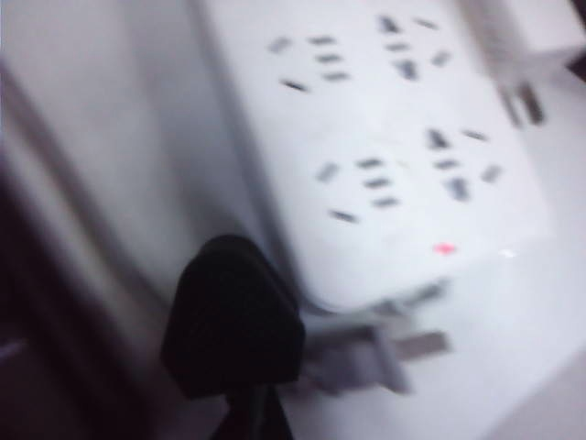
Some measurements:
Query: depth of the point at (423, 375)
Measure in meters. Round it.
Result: about 0.14 m
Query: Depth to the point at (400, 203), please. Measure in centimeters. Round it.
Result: about 12 cm
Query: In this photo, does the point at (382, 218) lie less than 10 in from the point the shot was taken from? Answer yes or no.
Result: yes
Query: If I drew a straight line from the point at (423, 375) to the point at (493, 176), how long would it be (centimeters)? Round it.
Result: about 7 cm
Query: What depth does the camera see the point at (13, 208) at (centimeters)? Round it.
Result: about 12 cm
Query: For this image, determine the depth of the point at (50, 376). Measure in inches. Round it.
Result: about 4 in
